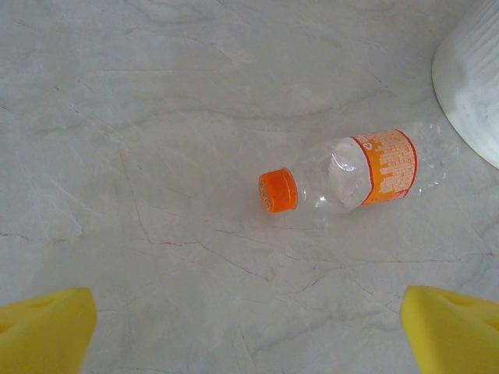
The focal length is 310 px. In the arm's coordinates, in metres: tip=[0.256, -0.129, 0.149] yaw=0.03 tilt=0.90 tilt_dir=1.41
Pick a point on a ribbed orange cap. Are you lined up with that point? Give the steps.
Ribbed orange cap: at (276, 185)
Going straight down, the gripper lands at: (202, 315)
Gap right in the image ≈ 0.044 m
Gap up in the image ≈ 0.084 m
Image right, in the arm's axes = (cos(yaw), sin(yaw)) = (cos(0.03), sin(0.03)) = (1.000, 0.030)
Image up, in the arm's axes = (-sin(yaw), cos(yaw)) = (-0.030, 1.000)
Move = gap right × image right + gap up × image up = 0.044 × (1.000, 0.030) + 0.084 × (-0.030, 1.000) = (0.041, 0.085) m
New position = tip + move = (0.256, -0.129) + (0.041, 0.085) = (0.297, -0.044) m
Distance to move = √(0.041² + 0.085²) = 0.094 m
Lined up (within 0.02 m)? 0.094 ≥ 0.02, so no
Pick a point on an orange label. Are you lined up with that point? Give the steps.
Orange label: at (391, 153)
Going straight down, the gripper lands at: (202, 315)
Gap right in the image ≈ 0.124 m
Gap up in the image ≈ 0.105 m
Image right, in the arm's axes = (cos(yaw), sin(yaw)) = (cos(0.03), sin(0.03)) = (1.000, 0.030)
Image up, in the arm's axes = (-sin(yaw), cos(yaw)) = (-0.030, 1.000)
Move = gap right × image right + gap up × image up = 0.124 × (1.000, 0.030) + 0.105 × (-0.030, 1.000) = (0.121, 0.109) m
New position = tip + move = (0.256, -0.129) + (0.121, 0.109) = (0.377, -0.020) m
Distance to move = √(0.121² + 0.109²) = 0.163 m
Lined up (within 0.02 m)? 0.163 ≥ 0.02, so no
